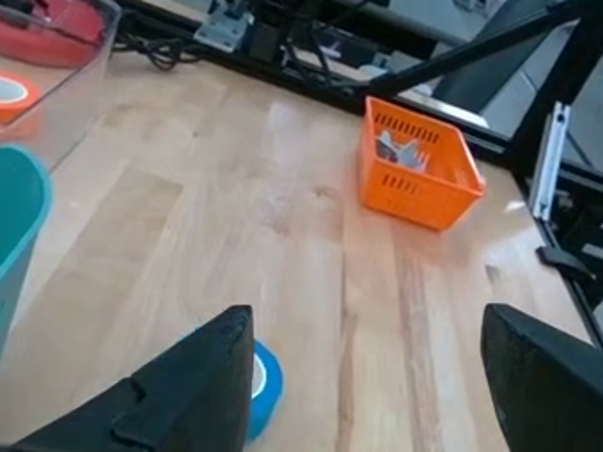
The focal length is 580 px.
Q: How far sideways must you move the gripper to be aligned with the orange basket at (428, 197), in metres? Digits only. Positive means right.
A: 0.093
Q: How far does the hand need to go straight ahead to be even with the orange basket at (428, 197), in metres? Digits only.
A: 0.405
